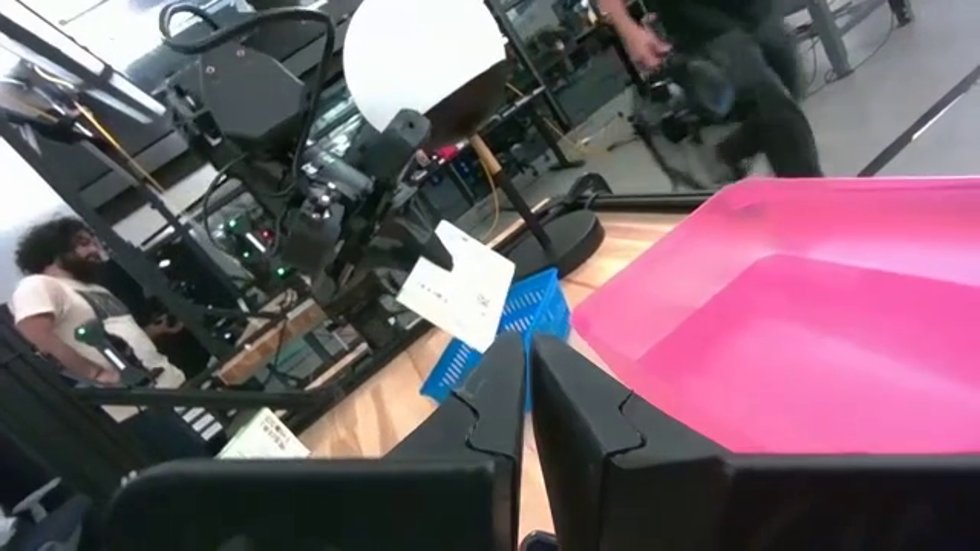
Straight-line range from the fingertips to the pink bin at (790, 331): 11.5 inches.
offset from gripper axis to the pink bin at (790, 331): 7.5 inches to the right, 3.8 inches down.
